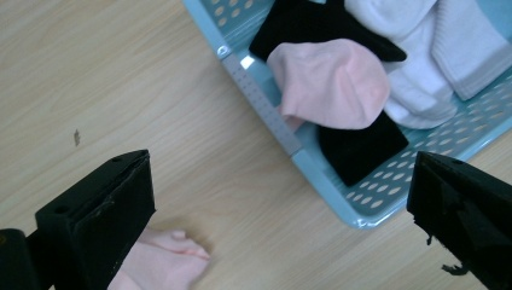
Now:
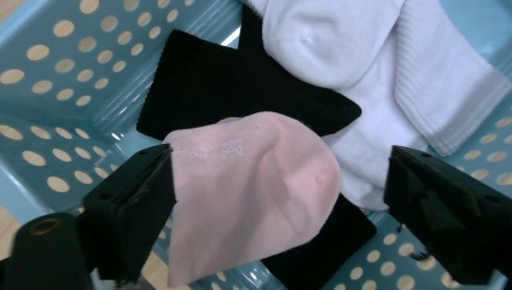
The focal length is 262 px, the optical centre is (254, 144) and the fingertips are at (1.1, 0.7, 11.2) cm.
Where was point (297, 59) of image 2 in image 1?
[366, 14]
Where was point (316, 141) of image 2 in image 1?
[376, 63]
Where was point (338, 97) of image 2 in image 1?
[392, 42]
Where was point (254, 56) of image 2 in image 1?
[336, 9]
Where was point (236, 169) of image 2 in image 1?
[323, 65]
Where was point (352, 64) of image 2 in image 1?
[404, 21]
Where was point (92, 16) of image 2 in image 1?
out of view
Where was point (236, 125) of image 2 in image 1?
[323, 44]
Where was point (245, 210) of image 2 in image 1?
[327, 91]
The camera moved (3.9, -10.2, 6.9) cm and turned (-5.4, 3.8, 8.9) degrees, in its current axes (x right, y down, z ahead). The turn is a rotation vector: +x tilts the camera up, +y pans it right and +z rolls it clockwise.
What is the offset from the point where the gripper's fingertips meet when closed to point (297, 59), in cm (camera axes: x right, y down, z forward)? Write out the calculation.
In image 1: (366, 14)
Lens distortion: small
Corrected for the turn = (366, 14) rotated by (5.4, -3.8, -8.9) degrees = (328, -30)
Parallax in y = -30 − 59 = -89 px
Pixels from centre = -30 − 144 = -174 px
Depth = (focal length × move down − pixels from centre × move ahead) ÷ parallax = (262 × (-10.2) − (-174) × 6.9) ÷ (-89) = (-2672.4 − (-1200.6)) ÷ (-89) = -1471.8 ÷ (-89) = 16.5 cm
Right of the camera = (x − centre x) × depth ÷ focal length = (297 − 254) × 16.5 ÷ 262 = 2.7 cm
Down from the camera = (y − centre y) × depth ÷ focal length = (59 − 144) × 16.5 ÷ 262 = -5.4 cm
Offset = (right, down, depth) − fingertips = (2.7, -5.4, 16.5) − (1.1, 0.7, 11.2) = (1.6, -6.1, 5.3) cm
Would closing now pinch that exact spot? no
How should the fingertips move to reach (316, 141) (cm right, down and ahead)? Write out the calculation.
In image 1: (376, 63)
Lens distortion: small
Corrected for the turn = (376, 63) rotated by (5.4, -3.8, -8.9) degrees = (344, 21)
Parallax in y = 21 − 141 = -120 px
Pixels from centre = 21 − 144 = -123 px
Depth = (focal length × move down − pixels from centre × move ahead) ÷ parallax = (262 × (-10.2) − (-123) × 6.9) ÷ (-120) = (-2672.4 − (-848.7)) ÷ (-120) = -1823.7 ÷ (-120) = 15.2 cm
Right of the camera = (x − centre x) × depth ÷ focal length = (316 − 254) × 15.2 ÷ 262 = 3.6 cm
Down from the camera = (y − centre y) × depth ÷ focal length = (141 − 144) × 15.2 ÷ 262 = -0.2 cm
Offset = (right, down, depth) − fingertips = (3.6, -0.2, 15.2) − (1.1, 0.7, 11.2) = (2.5, -0.9, 4.0) cm
Would closing now pinch that exact spot? no
